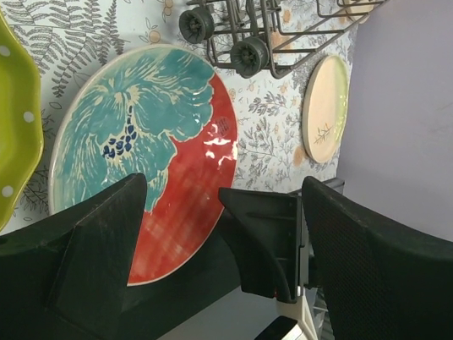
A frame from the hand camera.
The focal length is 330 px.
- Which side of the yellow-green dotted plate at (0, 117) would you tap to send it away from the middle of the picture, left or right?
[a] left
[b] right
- b
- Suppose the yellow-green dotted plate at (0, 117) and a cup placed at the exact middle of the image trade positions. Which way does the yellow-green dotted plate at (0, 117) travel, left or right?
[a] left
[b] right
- b
